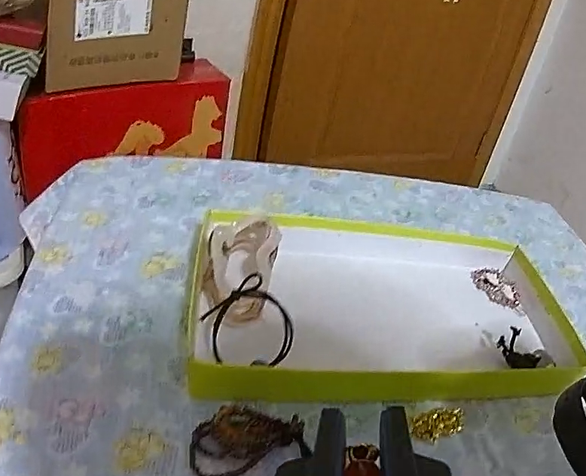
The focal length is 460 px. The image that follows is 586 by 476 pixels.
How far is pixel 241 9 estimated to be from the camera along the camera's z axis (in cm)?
91.1

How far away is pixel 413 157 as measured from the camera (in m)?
1.349

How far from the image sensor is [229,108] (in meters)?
1.043

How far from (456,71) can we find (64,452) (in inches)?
51.41

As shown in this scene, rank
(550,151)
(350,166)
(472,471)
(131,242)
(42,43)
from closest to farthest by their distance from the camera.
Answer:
(472,471) < (131,242) < (42,43) < (350,166) < (550,151)

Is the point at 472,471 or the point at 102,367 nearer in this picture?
the point at 472,471

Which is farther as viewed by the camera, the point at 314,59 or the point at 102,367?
the point at 314,59

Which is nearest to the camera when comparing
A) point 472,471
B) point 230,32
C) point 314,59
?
point 472,471

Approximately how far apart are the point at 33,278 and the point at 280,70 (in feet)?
2.682

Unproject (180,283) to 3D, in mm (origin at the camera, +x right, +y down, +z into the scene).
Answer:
(-83, 32, 330)

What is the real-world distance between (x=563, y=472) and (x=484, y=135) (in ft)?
4.533

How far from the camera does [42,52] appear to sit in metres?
0.621

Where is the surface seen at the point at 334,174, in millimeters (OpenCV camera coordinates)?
(44, -71, 512)

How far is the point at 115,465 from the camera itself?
0.208 m

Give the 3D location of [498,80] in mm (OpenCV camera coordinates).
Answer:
(624, -516, 1304)

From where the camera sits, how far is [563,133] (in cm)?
130.4

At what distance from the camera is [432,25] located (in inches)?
42.78

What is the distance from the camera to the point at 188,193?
43.3 cm

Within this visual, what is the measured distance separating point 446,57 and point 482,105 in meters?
0.264

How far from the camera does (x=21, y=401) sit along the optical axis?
22.6 cm

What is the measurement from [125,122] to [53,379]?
0.624 m

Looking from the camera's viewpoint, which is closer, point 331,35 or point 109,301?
point 109,301

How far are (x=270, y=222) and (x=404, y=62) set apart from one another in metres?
0.949
